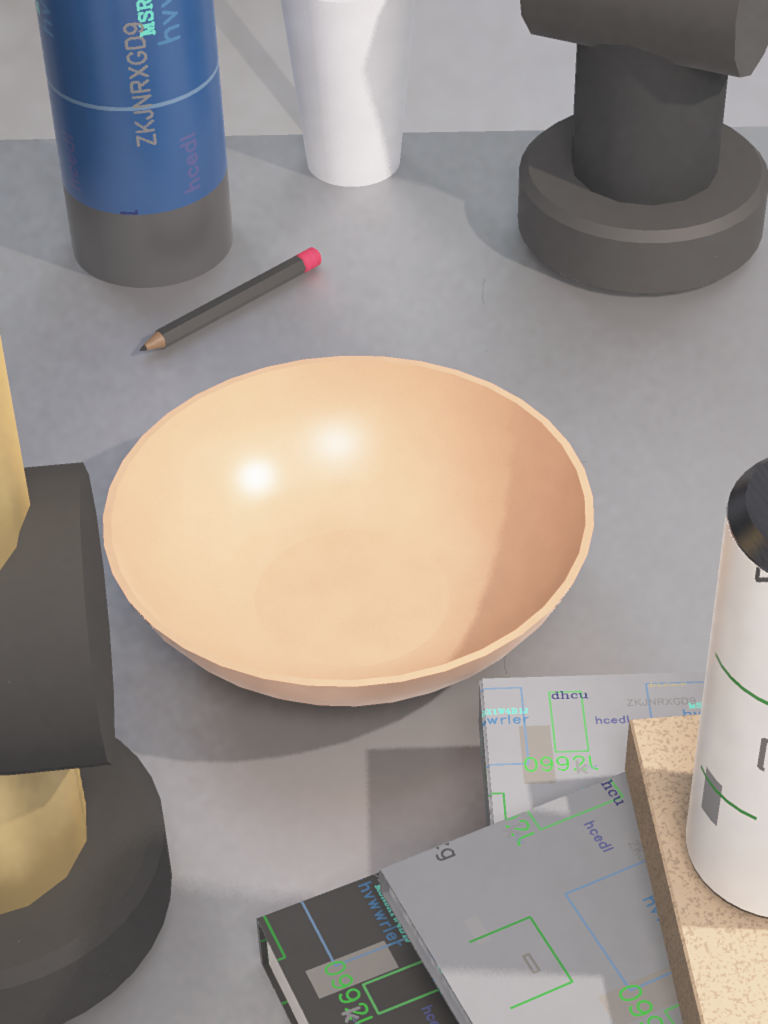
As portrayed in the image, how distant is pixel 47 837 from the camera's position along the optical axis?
0.619 meters

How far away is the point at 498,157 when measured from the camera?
1.003 m

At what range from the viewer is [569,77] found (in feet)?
7.821

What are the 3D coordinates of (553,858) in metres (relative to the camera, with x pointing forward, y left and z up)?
(0.609, -0.051, -0.104)

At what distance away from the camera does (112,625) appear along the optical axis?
0.768 m

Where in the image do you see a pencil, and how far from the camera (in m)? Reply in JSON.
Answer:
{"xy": [233, 299], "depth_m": 0.907}

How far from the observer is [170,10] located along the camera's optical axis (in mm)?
842

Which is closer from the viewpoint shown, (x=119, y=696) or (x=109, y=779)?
(x=109, y=779)

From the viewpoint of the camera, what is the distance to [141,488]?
766 mm

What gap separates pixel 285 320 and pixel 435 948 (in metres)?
0.390

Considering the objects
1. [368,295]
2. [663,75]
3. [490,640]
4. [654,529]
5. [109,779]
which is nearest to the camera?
[109,779]

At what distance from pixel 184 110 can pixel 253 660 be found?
267 millimetres

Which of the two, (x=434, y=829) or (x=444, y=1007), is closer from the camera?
(x=444, y=1007)

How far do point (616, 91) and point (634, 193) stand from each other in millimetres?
51

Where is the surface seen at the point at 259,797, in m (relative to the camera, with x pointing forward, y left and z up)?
(0.704, 0.043, -0.099)

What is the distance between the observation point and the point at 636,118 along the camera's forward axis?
0.879 metres

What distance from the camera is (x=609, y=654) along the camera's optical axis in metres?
0.751

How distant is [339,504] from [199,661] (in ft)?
0.438
